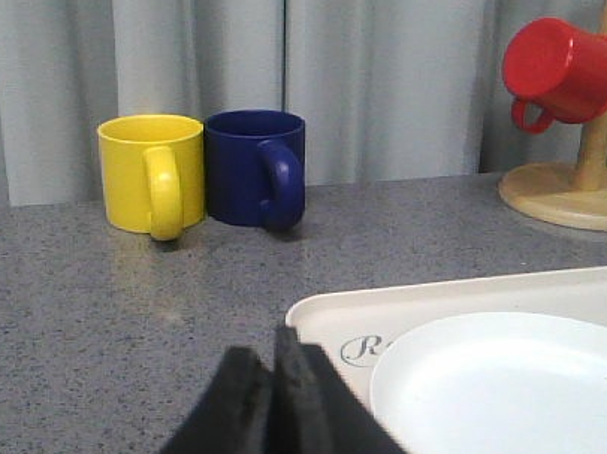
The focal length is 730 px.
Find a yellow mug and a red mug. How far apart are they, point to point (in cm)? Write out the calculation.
Yellow mug: at (151, 154), depth: about 57.9 cm
Red mug: at (562, 69), depth: about 55.4 cm
Offset in the image plane: about 31.9 cm
Depth offset = 57.9 - 55.4 = 2.5 cm
Total distance = sqrt(offset in the image plane^2 + depth offset^2) = sqrt(31.9^2 + 2.5^2) = 32.0 cm
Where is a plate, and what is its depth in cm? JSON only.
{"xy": [573, 430], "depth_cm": 37.9}
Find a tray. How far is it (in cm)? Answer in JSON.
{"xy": [353, 326], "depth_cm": 47.6}
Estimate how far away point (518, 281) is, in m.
0.51
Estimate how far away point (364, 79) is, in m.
0.70
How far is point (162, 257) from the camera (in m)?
0.57
